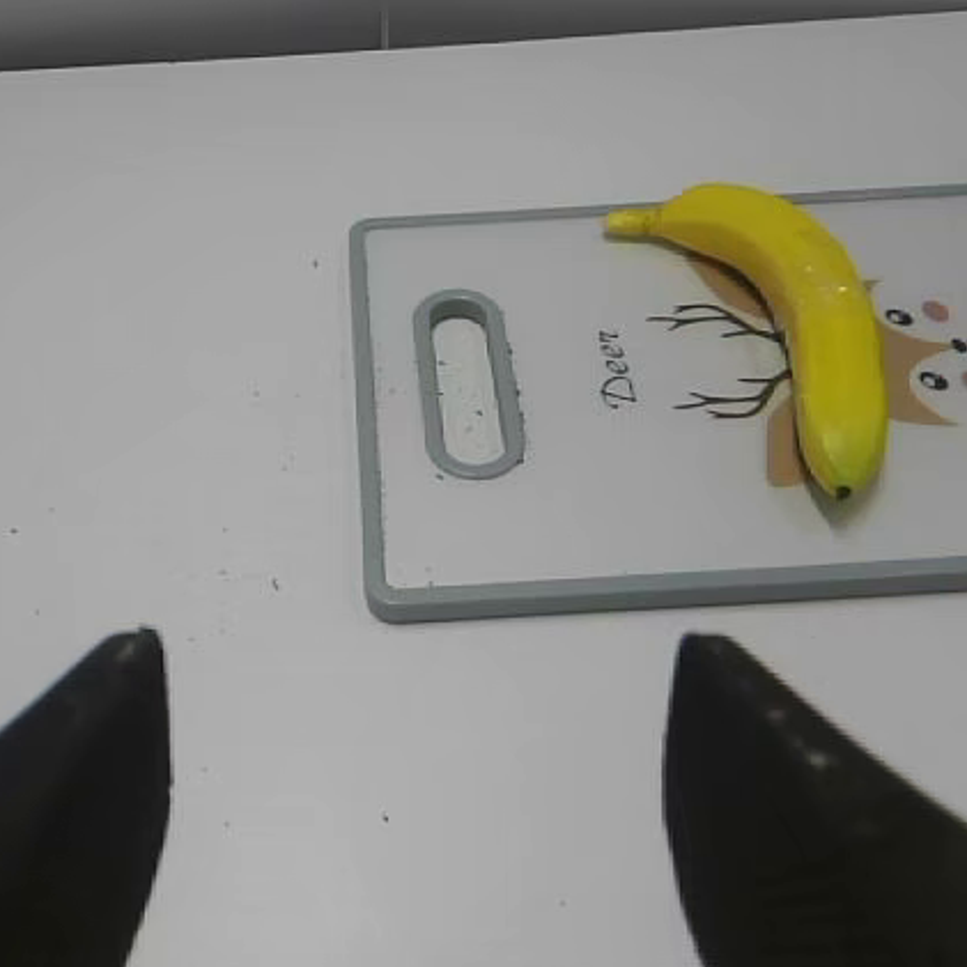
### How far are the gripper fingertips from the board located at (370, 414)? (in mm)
367 millimeters

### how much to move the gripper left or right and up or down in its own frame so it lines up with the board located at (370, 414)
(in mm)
15 millimeters left, 95 millimeters down

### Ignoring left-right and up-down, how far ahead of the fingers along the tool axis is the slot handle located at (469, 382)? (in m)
0.370 meters

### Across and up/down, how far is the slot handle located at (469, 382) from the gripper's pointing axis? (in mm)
28 millimeters right, 86 millimeters down

